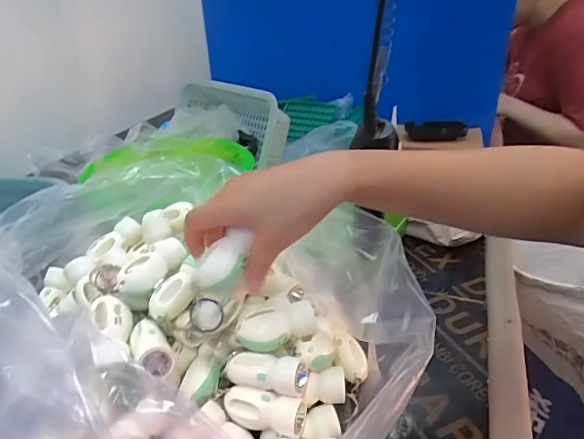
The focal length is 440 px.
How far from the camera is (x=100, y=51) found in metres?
0.99

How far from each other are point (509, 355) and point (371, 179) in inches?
10.43

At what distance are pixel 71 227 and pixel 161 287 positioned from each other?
185 millimetres

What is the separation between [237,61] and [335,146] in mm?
253

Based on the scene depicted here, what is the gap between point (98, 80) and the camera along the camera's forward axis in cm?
103.9

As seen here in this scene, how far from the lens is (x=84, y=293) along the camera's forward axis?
414mm

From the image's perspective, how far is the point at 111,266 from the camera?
414 millimetres

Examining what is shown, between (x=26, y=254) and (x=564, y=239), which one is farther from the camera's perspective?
(x=26, y=254)

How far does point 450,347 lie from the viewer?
0.46 m

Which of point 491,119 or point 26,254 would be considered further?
point 491,119

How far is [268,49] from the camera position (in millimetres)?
710

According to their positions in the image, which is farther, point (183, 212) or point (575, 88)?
point (575, 88)

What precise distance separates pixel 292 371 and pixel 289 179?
0.506 feet

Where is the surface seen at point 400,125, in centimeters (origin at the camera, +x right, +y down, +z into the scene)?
(20.3, -17.7, 82.0)

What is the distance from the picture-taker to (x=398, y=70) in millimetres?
571

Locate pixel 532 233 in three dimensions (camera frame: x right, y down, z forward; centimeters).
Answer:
(20.0, 1.1, 36.2)

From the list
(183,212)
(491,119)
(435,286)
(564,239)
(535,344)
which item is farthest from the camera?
(491,119)

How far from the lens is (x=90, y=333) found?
12.69 inches

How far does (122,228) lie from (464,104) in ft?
2.25

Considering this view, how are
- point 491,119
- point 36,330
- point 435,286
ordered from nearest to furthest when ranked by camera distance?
point 36,330 < point 435,286 < point 491,119

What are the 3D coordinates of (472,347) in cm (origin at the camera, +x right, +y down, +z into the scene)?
(19.2, 13.5, 46.2)

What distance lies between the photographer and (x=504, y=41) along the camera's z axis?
803 mm

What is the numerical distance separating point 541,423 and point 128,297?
2.173 ft
